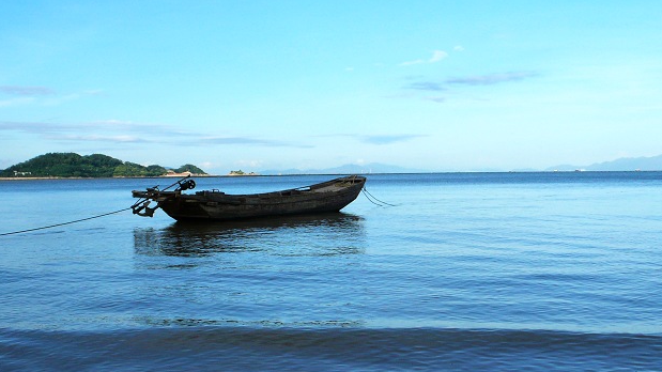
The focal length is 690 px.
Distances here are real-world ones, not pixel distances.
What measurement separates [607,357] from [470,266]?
9171 mm

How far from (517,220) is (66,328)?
26015 mm

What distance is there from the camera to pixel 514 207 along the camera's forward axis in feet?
150

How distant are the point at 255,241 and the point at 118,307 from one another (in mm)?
13333

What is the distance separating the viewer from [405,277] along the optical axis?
16.8 meters

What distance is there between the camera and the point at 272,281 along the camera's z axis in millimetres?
16675

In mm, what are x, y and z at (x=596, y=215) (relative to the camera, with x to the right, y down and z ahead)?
(14416, 1599, 36243)

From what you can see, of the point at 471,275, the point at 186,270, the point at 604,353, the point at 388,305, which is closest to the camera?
the point at 604,353

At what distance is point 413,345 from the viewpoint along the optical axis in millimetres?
9735

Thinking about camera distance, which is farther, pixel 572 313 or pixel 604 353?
pixel 572 313

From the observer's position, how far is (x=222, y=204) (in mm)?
33659

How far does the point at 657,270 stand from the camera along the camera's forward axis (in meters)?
16.1

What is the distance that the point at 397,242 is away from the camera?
85.5ft

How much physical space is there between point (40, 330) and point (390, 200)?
180 feet

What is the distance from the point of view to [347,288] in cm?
1541

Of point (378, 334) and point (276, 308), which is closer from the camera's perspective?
point (378, 334)

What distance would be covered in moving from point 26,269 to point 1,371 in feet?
38.5

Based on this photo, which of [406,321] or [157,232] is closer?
[406,321]

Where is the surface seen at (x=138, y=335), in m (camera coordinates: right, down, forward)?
(-3.03, 2.38, 11.07)

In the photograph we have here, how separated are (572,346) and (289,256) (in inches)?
529

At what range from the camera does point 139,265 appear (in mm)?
21333

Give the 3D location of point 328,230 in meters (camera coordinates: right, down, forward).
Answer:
(-0.07, 2.08, 31.82)

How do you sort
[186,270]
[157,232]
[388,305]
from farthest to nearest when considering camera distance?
1. [157,232]
2. [186,270]
3. [388,305]
